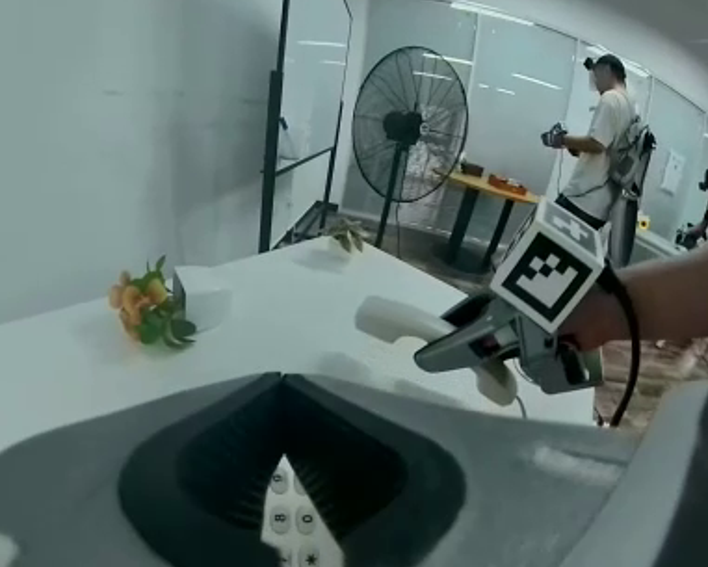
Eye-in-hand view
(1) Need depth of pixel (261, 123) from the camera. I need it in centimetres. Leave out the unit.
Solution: 123.1
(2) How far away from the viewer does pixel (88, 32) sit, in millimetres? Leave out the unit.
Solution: 264
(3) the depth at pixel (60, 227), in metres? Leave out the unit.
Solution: 0.391
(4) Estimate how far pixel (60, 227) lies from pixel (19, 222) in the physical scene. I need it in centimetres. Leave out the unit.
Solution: 10.1
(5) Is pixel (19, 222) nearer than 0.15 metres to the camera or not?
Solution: no
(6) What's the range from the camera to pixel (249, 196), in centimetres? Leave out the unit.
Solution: 135.9
